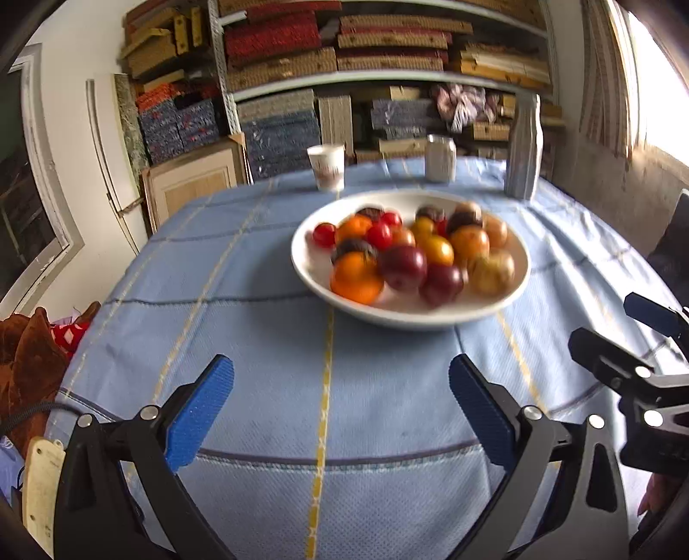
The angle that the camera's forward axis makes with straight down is 51°.
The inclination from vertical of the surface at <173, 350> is 90°.
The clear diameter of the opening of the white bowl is 0.235 m.
